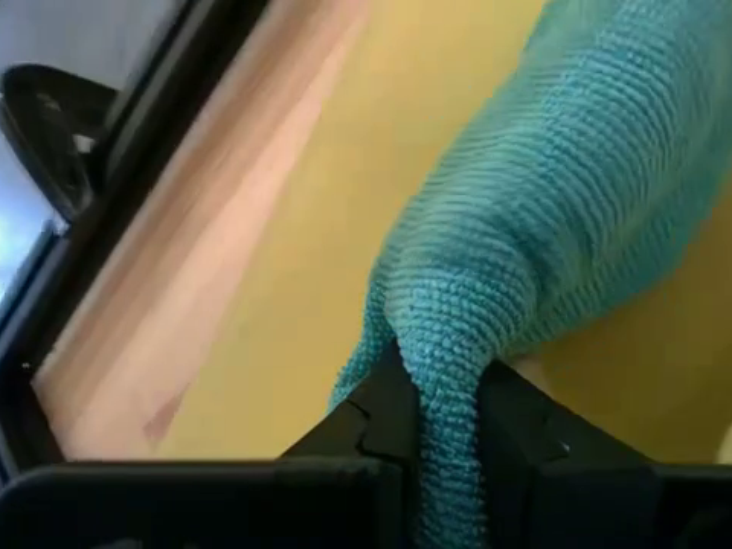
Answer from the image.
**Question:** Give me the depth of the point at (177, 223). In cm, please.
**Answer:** 19.8 centimeters

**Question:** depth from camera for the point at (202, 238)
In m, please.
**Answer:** 0.190 meters

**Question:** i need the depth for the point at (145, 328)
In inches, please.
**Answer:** 8.0 inches

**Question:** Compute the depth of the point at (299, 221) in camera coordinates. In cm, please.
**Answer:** 16.1 centimeters

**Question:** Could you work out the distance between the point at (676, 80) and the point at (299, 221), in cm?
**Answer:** 11.0 centimeters

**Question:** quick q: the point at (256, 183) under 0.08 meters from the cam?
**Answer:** no

